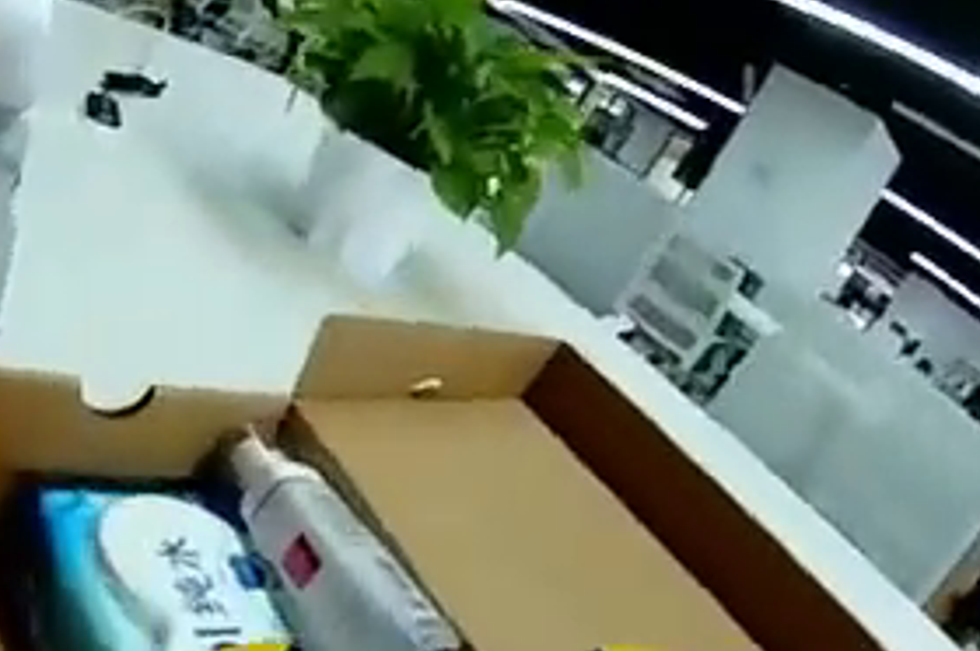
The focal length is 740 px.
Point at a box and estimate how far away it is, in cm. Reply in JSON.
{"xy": [544, 509], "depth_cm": 30.6}
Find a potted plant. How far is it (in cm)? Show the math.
Location: (442, 99)
Opposite edges: (331, 124), (575, 98)
Size in pixels = sqrt((575 - 331)^2 + (124 - 98)^2) = 245 px
Real size: about 25.0 cm
Depth = focal length * real size / size in pixels = 740 * 25.0 / 245 = 75.5 cm
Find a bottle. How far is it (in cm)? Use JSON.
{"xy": [355, 607], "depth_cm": 21.1}
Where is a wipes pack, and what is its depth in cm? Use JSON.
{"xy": [155, 586], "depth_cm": 20.6}
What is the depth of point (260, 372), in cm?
49.2
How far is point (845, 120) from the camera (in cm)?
457.2
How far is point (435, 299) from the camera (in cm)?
85.0
